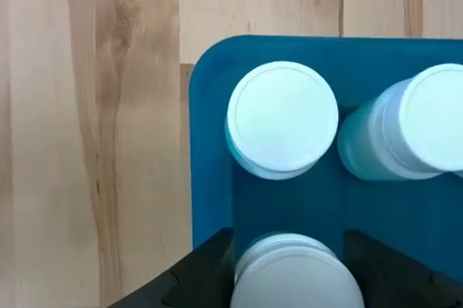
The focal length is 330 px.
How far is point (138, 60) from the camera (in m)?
0.176
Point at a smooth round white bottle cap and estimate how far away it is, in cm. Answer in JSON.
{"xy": [296, 302], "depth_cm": 8.0}
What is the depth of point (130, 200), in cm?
17.7
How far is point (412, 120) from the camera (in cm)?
10.9
